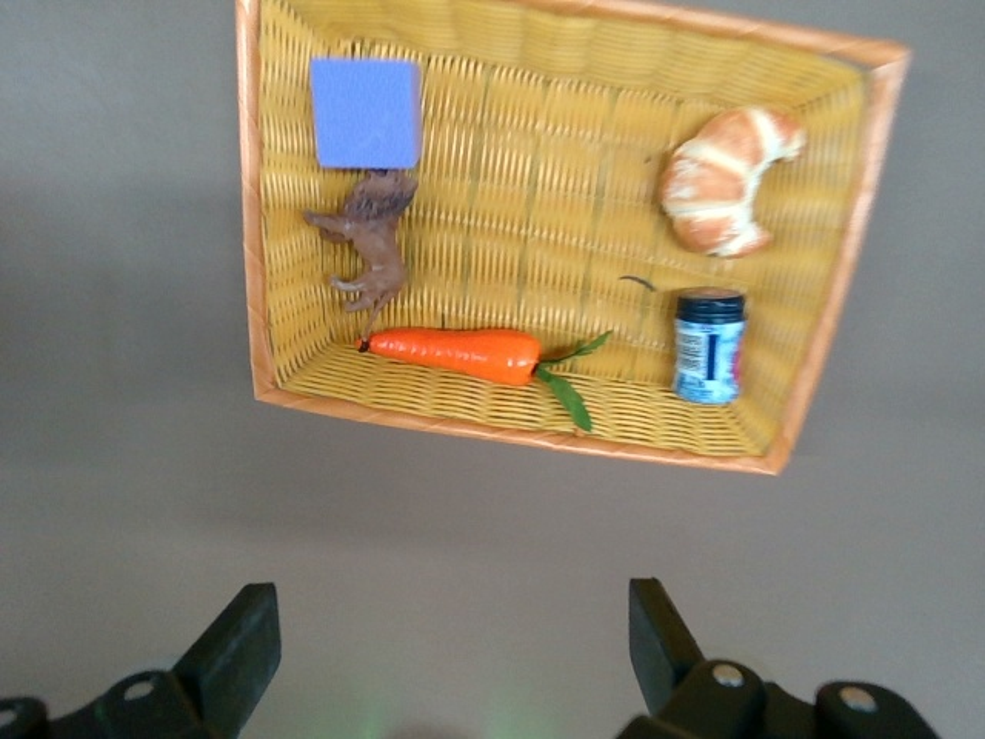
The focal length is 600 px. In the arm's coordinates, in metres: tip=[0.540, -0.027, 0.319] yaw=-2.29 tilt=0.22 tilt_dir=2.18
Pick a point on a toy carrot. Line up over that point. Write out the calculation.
Toy carrot: at (497, 354)
Spot straight below the gripper: (499, 314)
Offset right in the image ≈ 0.000 m
Offset up in the image ≈ -0.023 m
Image right, in the arm's axes = (cos(yaw), sin(yaw)) = (cos(-2.29), sin(-2.29)) = (-0.659, -0.752)
Image up, in the arm's axes = (-sin(yaw), cos(yaw)) = (0.752, -0.659)
Move = offset right × image right + offset up × image up = 0.000 × (-0.659, -0.752) + (-0.023) × (0.752, -0.659) = (-0.017, 0.015) m
New position = tip + move = (0.540, -0.027) + (-0.017, 0.015) = (0.523, -0.012) m
Distance to move = √((-0.017)² + 0.015²) = 0.023 m
Lined up to begin with (within 0.02 m)? 0.023 ≥ 0.02, so no
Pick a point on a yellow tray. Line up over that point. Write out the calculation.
Yellow tray: at (562, 103)
Spot straight below the gripper: (499, 314)
Offset right in the image ≈ 0.046 m
Offset up in the image ≈ 0.151 m
Image right, in the arm's axes = (cos(yaw), sin(yaw)) = (cos(-2.29), sin(-2.29)) = (-0.659, -0.752)
Image up, in the arm's axes = (-sin(yaw), cos(yaw)) = (0.752, -0.659)
Move = offset right × image right + offset up × image up = 0.046 × (-0.659, -0.752) + 0.151 × (0.752, -0.659) = (0.083, -0.134) m
New position = tip + move = (0.540, -0.027) + (0.083, -0.134) = (0.623, -0.161) m
Distance to move = √(0.083² + (-0.134)²) = 0.158 m
Lined up to begin with (within 0.02 m)? 0.158 ≥ 0.02, so no
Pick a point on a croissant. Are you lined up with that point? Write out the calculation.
Croissant: at (710, 188)
Spot straight below the gripper: (499, 314)
Offset right in the image ≈ 0.139 m
Offset up in the image ≈ 0.095 m
Image right, in the arm's axes = (cos(yaw), sin(yaw)) = (cos(-2.29), sin(-2.29)) = (-0.659, -0.752)
Image up, in the arm's axes = (-sin(yaw), cos(yaw)) = (0.752, -0.659)
Move = offset right × image right + offset up × image up = 0.139 × (-0.659, -0.752) + 0.095 × (0.752, -0.659) = (-0.020, -0.167) m
New position = tip + move = (0.540, -0.027) + (-0.020, -0.167) = (0.520, -0.194) m
Distance to move = √((-0.020)² + (-0.167)²) = 0.168 m
Lined up (within 0.02 m)? 0.168 ≥ 0.02, so no
